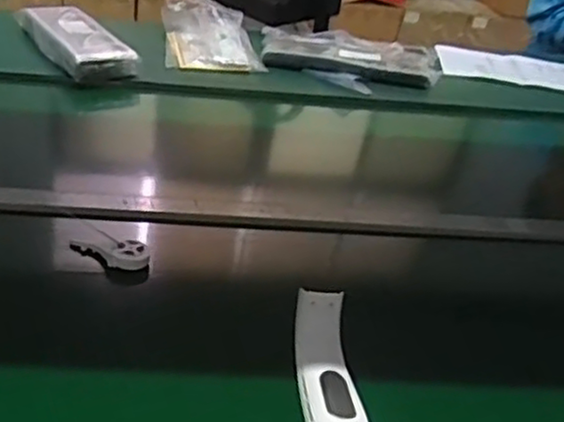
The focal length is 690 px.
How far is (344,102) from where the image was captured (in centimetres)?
125.8

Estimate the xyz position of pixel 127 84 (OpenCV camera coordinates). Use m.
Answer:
(-0.267, -0.212, 1.173)

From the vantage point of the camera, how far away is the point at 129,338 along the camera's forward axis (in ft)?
5.137

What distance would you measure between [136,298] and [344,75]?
0.686 metres

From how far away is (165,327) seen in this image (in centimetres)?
158.7

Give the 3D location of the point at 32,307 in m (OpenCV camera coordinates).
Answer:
(-0.566, 0.218, 1.471)

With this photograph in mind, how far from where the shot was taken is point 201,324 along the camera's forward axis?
1591 mm

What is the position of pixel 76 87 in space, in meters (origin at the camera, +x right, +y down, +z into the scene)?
(-0.349, -0.206, 1.142)

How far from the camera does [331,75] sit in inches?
51.01

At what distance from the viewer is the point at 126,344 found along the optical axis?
1564 mm

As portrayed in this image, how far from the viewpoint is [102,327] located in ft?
5.055

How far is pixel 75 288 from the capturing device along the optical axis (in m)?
1.511

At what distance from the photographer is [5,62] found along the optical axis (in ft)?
3.832
